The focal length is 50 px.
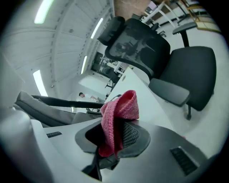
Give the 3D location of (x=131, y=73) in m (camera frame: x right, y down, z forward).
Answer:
(0.124, -0.116, 0.347)

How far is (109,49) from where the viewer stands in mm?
428

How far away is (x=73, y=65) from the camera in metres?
2.57

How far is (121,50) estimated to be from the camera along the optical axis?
41.3 centimetres

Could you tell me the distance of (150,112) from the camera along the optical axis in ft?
0.42

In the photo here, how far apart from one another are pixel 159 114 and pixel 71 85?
4.34 metres

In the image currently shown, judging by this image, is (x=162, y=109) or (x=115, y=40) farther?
(x=115, y=40)

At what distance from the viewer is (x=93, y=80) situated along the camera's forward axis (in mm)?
4023

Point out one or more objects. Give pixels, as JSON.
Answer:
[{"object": "cloth", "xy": [120, 109]}, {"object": "backpack", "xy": [47, 107]}]

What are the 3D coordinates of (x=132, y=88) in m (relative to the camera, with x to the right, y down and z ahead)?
(0.099, -0.012, 0.265)

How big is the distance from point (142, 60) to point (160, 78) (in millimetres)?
258

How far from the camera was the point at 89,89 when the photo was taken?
3324mm

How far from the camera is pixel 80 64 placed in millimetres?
3109

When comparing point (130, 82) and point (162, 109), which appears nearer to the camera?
point (162, 109)

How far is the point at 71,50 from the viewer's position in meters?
1.77

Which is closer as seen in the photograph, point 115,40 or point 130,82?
point 130,82

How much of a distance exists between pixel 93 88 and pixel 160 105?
3660mm

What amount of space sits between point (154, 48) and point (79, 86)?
387.2cm
